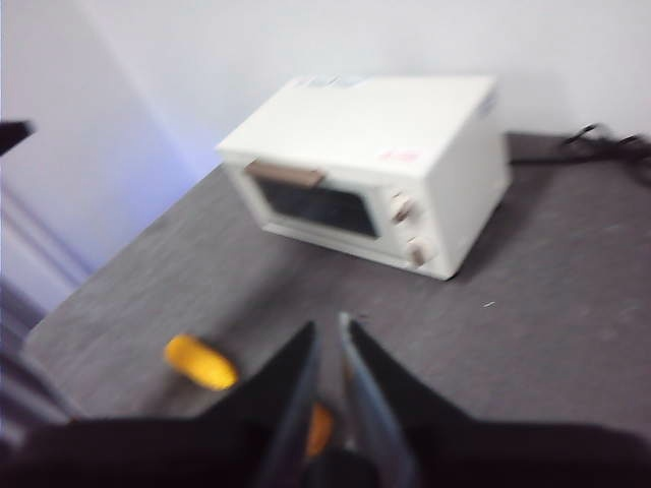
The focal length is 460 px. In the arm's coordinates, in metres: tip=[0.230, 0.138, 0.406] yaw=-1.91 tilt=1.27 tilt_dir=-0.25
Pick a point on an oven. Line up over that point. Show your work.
Oven: pixel (376, 163)
Going straight down, the gripper lands: below the picture
Gap right in the picture ≈ 0.009 m
Gap up in the picture ≈ 0.378 m
Picture right, in the arm's axes = (cos(yaw), sin(yaw)) = (cos(-1.91), sin(-1.91)) = (-0.333, -0.943)
Picture up, in the arm's axes = (-sin(yaw), cos(yaw)) = (0.943, -0.333)
Move = gap right · picture right + gap up · picture up = 0.009 · (-0.333, -0.943) + 0.378 · (0.943, -0.333) = (0.353, -0.134) m
Target = tip + move = (0.230, 0.138) + (0.353, -0.134) = (0.583, 0.004) m
Length of the move = √(0.353² + (-0.134)²) = 0.378 m
Lined up to begin with (within 0.02 m)? 0.378 ≥ 0.02, so no
